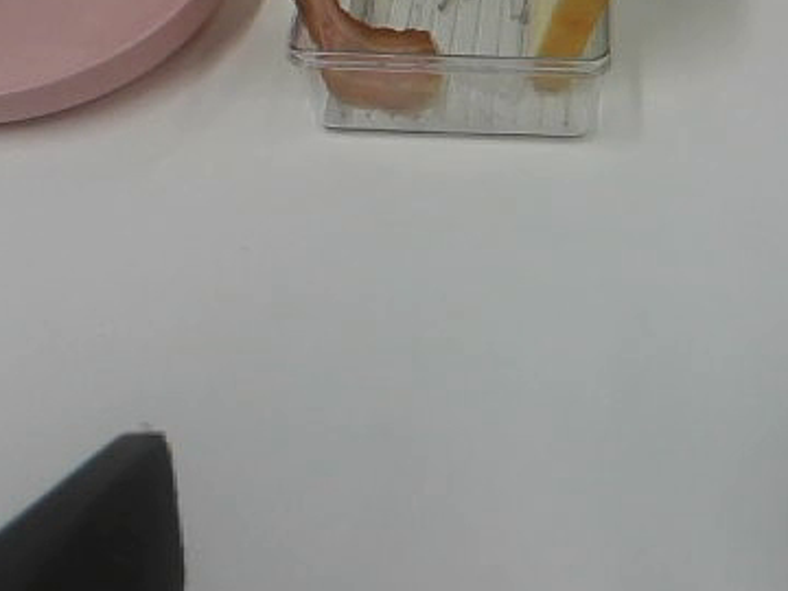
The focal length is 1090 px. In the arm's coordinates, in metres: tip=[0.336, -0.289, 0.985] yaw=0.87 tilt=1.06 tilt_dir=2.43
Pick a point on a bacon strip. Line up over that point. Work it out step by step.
Bacon strip: at (397, 90)
Going straight down, the gripper lands: below the image
Offset right in the image: about -0.025 m
Offset up in the image: about 0.277 m
Image right, in the arm's axes = (cos(yaw), sin(yaw)) = (cos(0.87), sin(0.87)) = (0.645, 0.764)
Image up, in the arm's axes = (-sin(yaw), cos(yaw)) = (-0.764, 0.645)
Move = offset right * image right + offset up * image up = -0.025 * (0.645, 0.764) + 0.277 * (-0.764, 0.645) = (-0.228, 0.160) m
Target = tip + move = (0.336, -0.289) + (-0.228, 0.160) = (0.108, -0.129) m
Distance to move = sqrt((-0.228)^2 + 0.160^2) = 0.279 m
Lined up before moving (within 0.02 m)? 0.279 >= 0.02, so no
